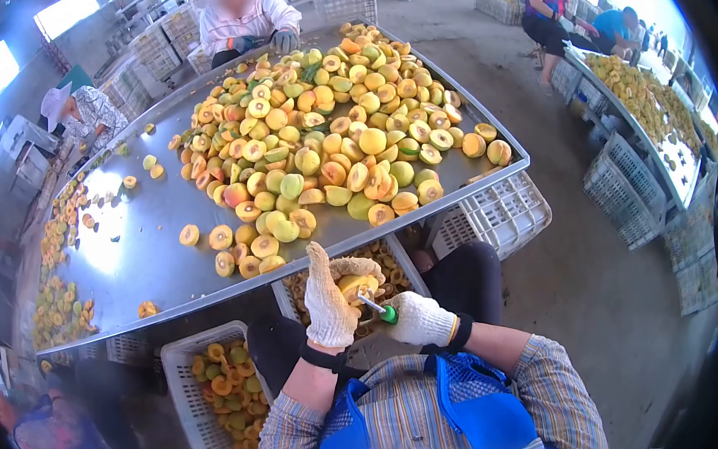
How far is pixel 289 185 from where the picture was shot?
55.4cm

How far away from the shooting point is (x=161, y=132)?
0.876 meters

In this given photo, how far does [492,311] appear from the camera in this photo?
451 millimetres

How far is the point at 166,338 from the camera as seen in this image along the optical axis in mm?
890

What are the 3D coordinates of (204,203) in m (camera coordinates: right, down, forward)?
(-0.437, -0.058, 0.646)

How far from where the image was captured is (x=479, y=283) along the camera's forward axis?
0.446 meters

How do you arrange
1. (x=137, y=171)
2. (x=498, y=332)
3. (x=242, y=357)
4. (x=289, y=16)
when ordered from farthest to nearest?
(x=289, y=16)
(x=137, y=171)
(x=242, y=357)
(x=498, y=332)

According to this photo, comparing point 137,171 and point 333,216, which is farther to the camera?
point 137,171

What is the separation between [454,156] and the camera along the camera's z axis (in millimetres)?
663

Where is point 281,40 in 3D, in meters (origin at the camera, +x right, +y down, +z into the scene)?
(-0.291, -0.723, 0.806)

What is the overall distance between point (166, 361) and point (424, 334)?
768 mm

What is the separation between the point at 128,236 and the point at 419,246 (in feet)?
3.457

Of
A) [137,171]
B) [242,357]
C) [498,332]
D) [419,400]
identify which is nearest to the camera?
[419,400]

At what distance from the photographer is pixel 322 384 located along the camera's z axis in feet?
1.008

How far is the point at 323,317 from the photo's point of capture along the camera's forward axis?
314mm

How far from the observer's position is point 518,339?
1.013 ft

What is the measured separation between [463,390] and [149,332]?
49.62 inches

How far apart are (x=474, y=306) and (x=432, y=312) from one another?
0.130 metres

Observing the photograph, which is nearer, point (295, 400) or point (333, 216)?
point (295, 400)

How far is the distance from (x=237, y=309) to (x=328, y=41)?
1294 millimetres

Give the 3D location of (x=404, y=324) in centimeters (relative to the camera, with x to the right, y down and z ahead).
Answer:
(6.9, 14.7, 36.1)

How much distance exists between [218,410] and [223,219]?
63.4 centimetres

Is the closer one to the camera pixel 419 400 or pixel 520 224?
pixel 419 400
